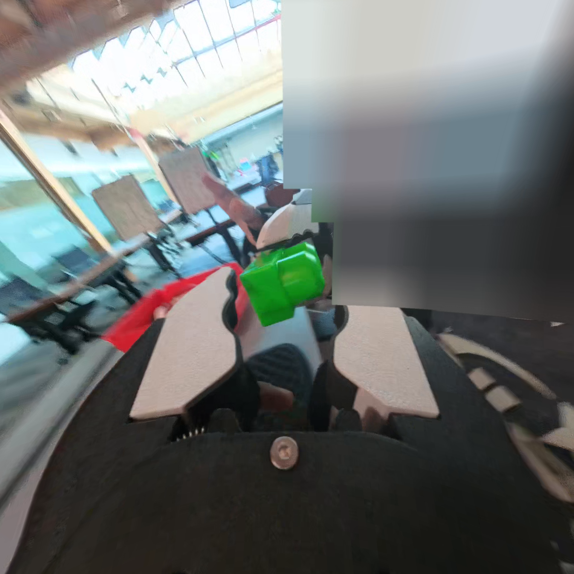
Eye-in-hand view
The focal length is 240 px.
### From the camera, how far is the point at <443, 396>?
6.4 cm

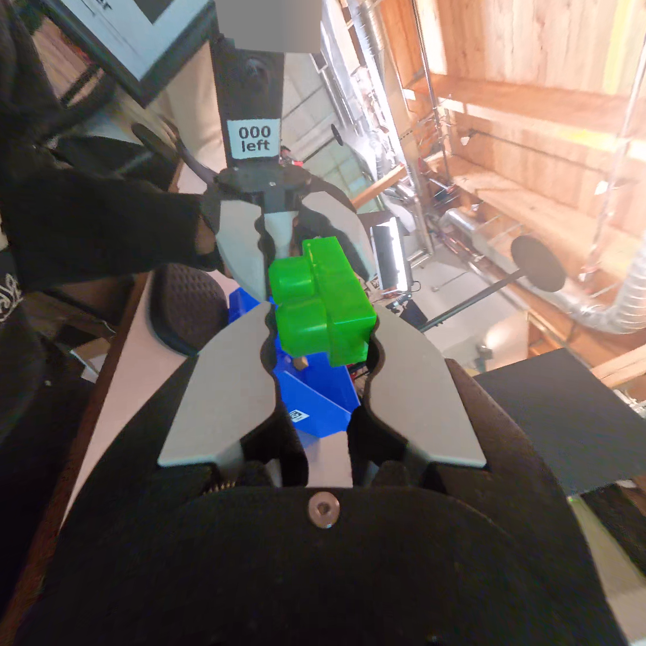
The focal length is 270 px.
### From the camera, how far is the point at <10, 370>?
20.9 cm

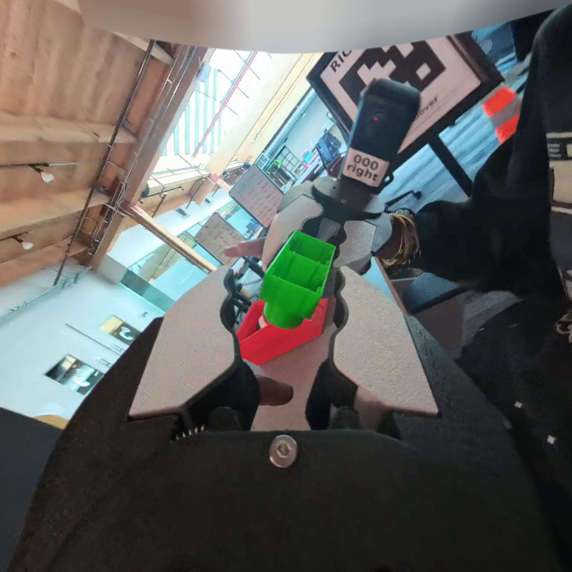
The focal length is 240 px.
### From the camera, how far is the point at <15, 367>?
356.6 cm

